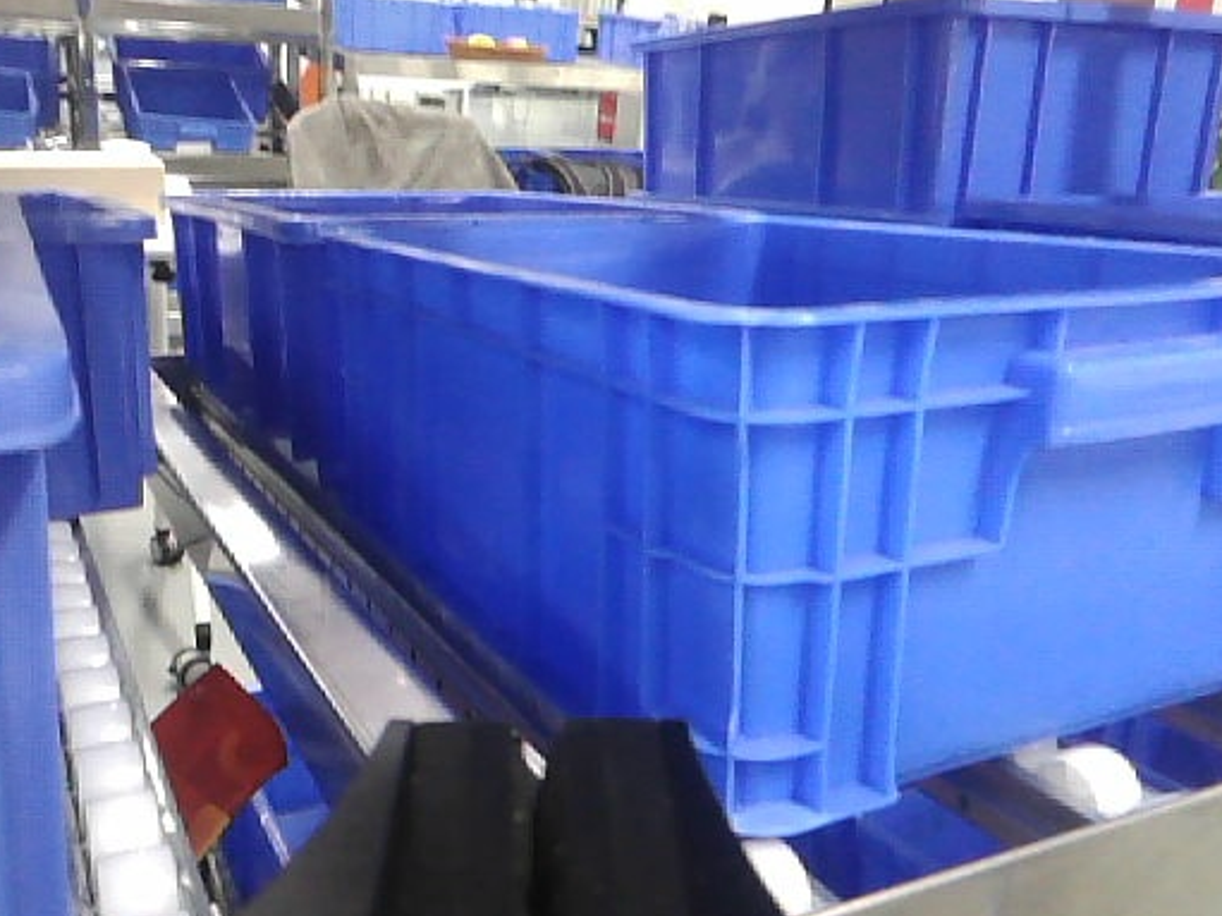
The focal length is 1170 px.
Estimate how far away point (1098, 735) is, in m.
0.459
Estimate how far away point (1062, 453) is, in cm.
37.8
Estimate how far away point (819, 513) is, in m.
0.339
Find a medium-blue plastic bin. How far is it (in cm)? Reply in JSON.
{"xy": [888, 505], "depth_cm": 34.8}
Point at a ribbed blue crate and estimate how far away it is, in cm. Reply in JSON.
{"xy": [926, 104], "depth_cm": 94.0}
